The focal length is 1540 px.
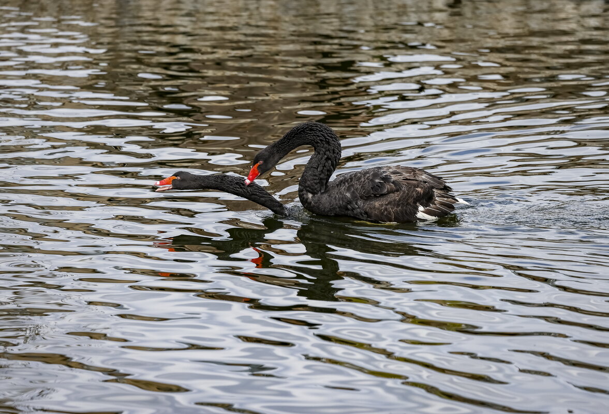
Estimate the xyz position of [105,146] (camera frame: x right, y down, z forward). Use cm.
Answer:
(-311, -95, 2400)

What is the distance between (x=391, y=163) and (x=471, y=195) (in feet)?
9.82

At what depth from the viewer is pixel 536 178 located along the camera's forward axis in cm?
2023

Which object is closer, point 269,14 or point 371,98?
point 371,98

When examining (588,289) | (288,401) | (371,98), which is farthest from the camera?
(371,98)

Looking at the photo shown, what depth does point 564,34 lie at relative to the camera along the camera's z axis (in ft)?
137

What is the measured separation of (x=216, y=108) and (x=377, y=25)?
18120mm

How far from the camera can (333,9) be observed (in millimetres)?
53406

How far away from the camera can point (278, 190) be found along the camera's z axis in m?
20.8

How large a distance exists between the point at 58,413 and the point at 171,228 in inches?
307

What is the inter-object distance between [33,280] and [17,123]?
12.7m

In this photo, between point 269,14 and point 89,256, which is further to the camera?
point 269,14

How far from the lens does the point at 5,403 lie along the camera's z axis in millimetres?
9820

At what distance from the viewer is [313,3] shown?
55437 mm

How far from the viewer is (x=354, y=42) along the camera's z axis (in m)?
40.7

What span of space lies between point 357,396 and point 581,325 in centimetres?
249

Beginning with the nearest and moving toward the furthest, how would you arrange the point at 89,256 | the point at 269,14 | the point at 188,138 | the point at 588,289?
1. the point at 588,289
2. the point at 89,256
3. the point at 188,138
4. the point at 269,14

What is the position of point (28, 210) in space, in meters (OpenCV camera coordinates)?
(-3.24, 0.04, 18.06)

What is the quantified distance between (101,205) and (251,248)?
310 centimetres

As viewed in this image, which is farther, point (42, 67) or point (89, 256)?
point (42, 67)

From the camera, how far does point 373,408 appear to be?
9578mm

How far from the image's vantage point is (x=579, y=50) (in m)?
37.2

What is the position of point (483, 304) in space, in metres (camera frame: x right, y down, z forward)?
(1.46, 0.80, 12.53)
